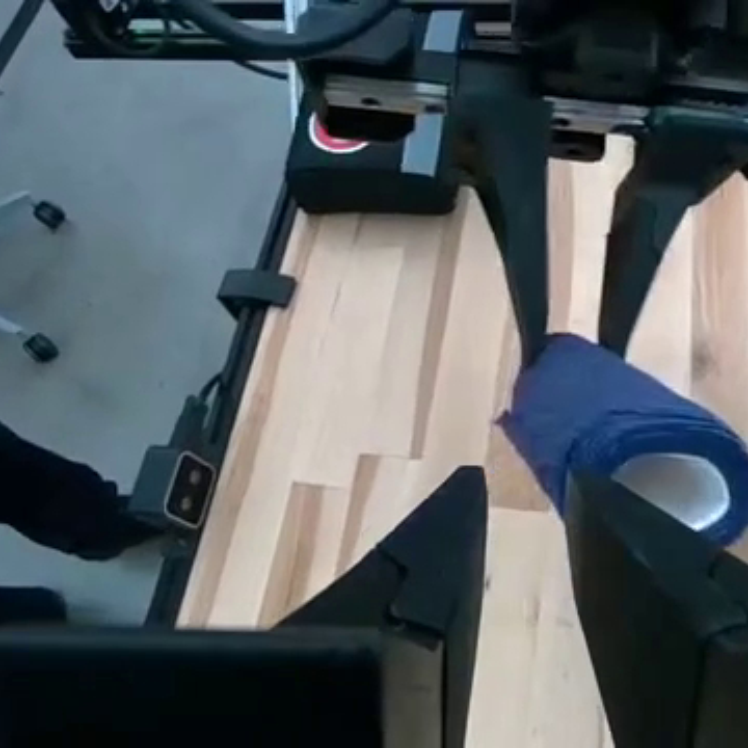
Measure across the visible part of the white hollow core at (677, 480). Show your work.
Physical size ≈ 2.0 cm
Endpoints: (638, 455), (723, 510)
Size in pixels = √((723 − 638)² + (510 − 455)²) = 101 px
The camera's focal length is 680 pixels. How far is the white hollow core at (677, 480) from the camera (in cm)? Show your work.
Distance from the camera = focal length × physical size / size in pixels = 680 × 2.0 / 101 = 13.5 cm
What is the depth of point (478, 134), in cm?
20.0
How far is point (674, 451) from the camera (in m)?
0.131
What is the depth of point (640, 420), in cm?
13.1
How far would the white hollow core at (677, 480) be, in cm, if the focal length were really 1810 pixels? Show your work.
Distance from the camera = focal length × physical size / size in pixels = 1810 × 2.0 / 101 = 35.8 cm
